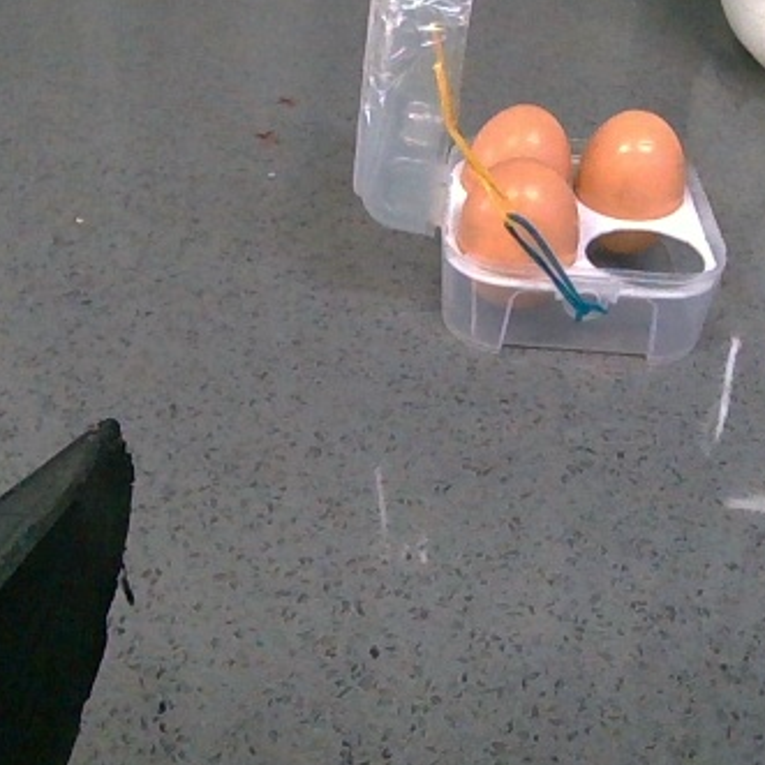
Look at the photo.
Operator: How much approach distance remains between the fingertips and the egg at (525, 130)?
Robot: Still 10 inches.
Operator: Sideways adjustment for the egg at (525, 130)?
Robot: It comes to 1 inch to the right.
